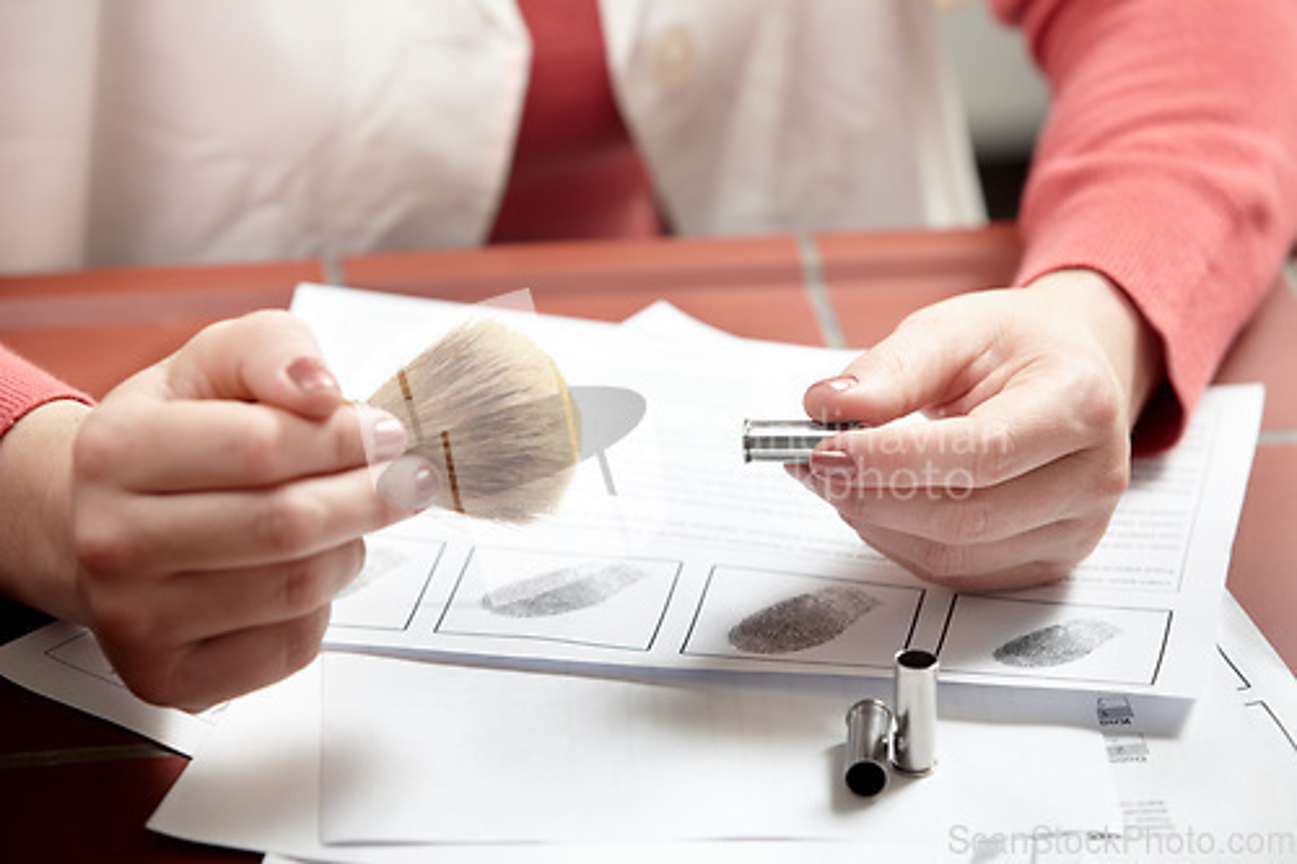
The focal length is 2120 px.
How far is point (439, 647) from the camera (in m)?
0.51
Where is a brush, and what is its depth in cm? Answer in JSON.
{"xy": [488, 421], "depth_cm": 48.4}
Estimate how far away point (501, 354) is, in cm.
49.3
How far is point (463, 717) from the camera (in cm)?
49.1
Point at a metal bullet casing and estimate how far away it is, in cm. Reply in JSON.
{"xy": [914, 712], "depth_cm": 47.3}
